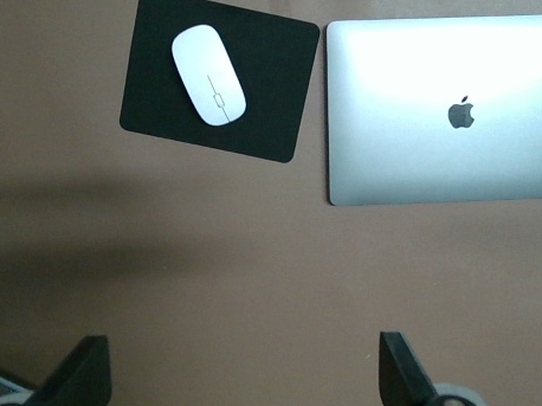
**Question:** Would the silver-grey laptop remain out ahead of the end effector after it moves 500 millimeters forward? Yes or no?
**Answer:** No

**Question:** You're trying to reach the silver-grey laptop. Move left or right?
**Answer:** That's right.

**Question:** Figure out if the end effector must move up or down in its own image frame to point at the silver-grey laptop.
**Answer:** Up.

